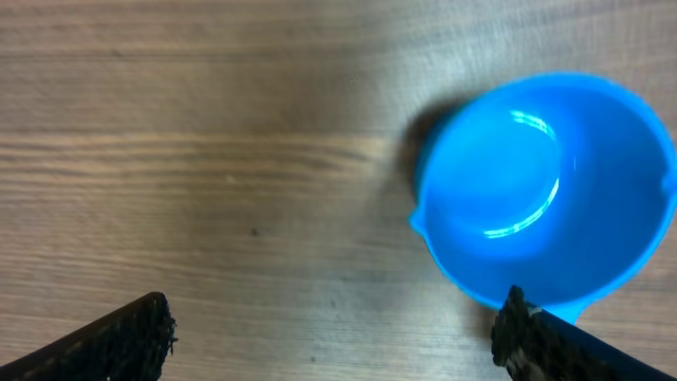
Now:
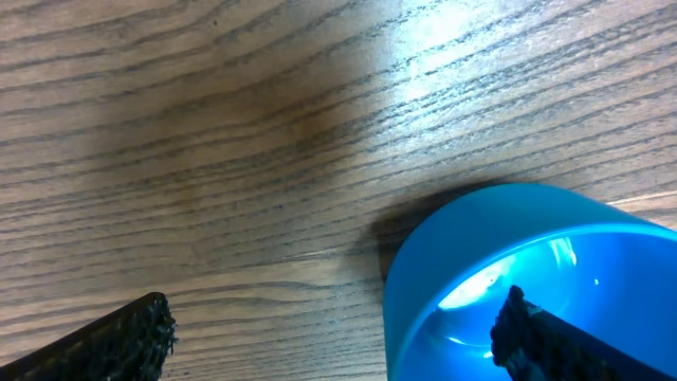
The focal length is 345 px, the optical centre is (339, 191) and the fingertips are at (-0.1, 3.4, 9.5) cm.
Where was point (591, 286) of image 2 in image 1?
[572, 171]
